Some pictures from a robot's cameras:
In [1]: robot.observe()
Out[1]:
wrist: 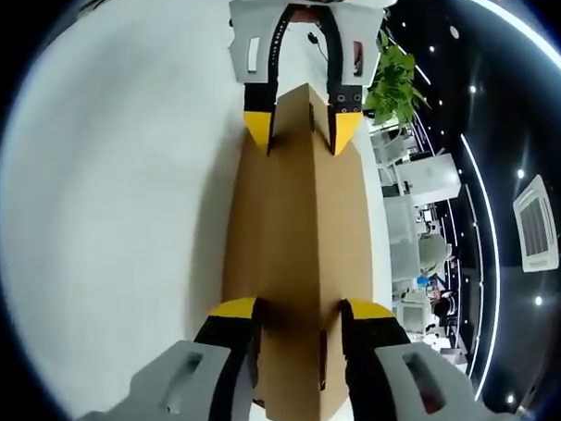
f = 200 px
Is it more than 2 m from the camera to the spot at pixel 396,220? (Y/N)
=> N
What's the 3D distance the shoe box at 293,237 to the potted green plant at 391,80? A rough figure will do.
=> Somewhere around 0.62 m.
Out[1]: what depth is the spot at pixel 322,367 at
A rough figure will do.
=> 0.08 m or so.
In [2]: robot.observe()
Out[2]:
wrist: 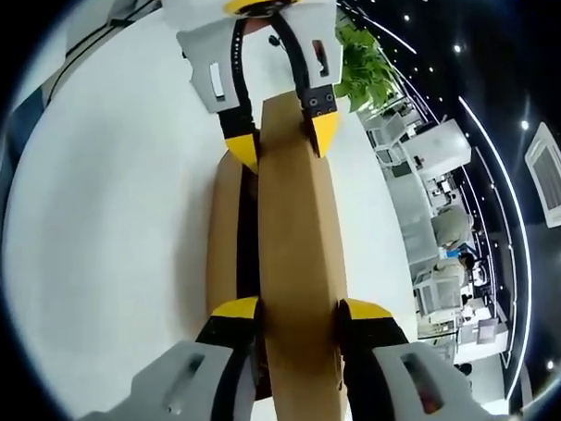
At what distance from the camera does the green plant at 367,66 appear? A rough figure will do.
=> It's 0.41 m away.
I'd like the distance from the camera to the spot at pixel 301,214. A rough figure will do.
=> I'd say 0.12 m.
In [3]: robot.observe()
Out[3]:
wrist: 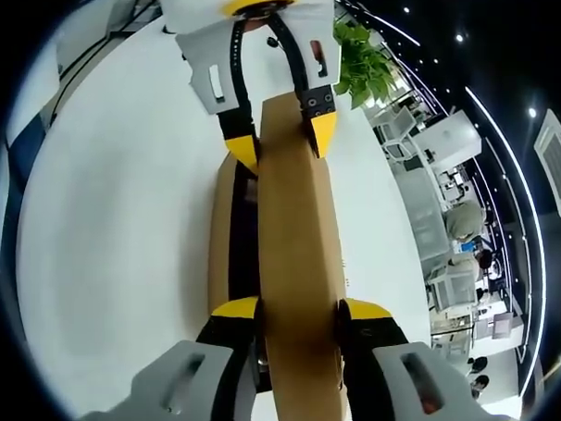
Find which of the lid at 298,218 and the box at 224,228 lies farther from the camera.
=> The box is farther.
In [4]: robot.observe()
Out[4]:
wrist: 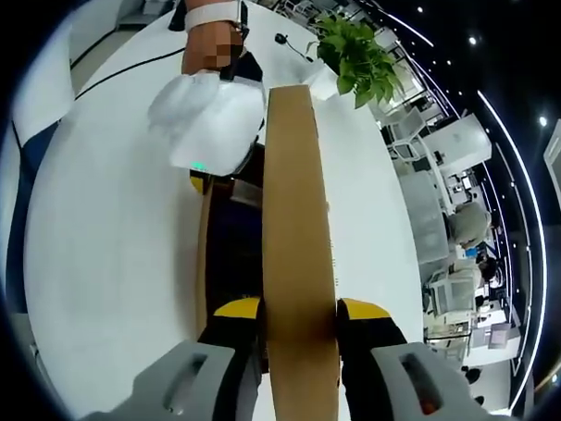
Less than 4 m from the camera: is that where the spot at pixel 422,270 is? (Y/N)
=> Y
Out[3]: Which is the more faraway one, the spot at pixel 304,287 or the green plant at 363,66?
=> That would be the green plant at 363,66.
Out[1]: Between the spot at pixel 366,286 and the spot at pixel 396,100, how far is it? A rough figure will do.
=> Best guess: 0.59 m.
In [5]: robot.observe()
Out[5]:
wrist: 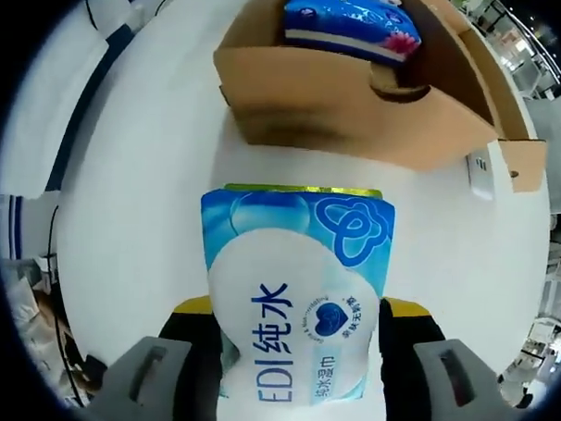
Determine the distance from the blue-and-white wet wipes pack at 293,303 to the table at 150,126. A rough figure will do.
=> About 0.20 m.
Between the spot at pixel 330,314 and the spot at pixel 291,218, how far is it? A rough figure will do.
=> 0.04 m or so.
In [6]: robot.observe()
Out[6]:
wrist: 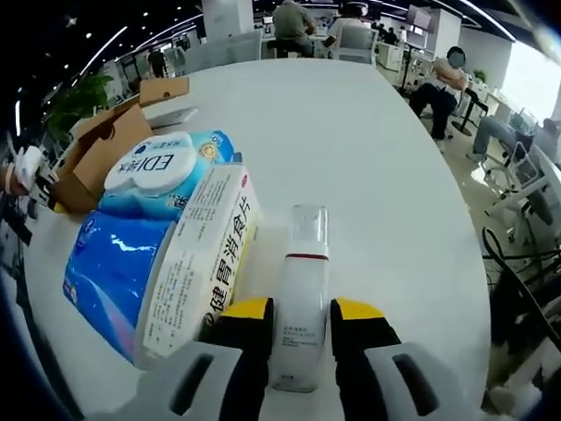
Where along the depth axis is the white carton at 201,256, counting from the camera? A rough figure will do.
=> 0.09 m, roughly.
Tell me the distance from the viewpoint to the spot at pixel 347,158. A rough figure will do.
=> Roughly 0.21 m.
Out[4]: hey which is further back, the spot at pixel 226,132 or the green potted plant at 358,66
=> The green potted plant at 358,66 is deeper.
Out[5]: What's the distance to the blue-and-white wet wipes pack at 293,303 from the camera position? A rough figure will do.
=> It's roughly 0.07 m from the lens.
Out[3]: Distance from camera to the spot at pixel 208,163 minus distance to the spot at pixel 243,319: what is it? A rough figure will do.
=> 0.21 m behind.
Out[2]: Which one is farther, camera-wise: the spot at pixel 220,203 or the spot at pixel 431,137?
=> Looks like the spot at pixel 431,137.
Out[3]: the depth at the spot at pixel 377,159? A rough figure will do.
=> It's 0.78 m away.
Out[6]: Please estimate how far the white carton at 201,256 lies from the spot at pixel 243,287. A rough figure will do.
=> It's about 0.06 m.
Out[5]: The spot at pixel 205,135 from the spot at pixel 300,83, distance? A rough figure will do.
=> About 0.11 m.
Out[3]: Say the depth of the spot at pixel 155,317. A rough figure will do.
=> About 0.17 m.
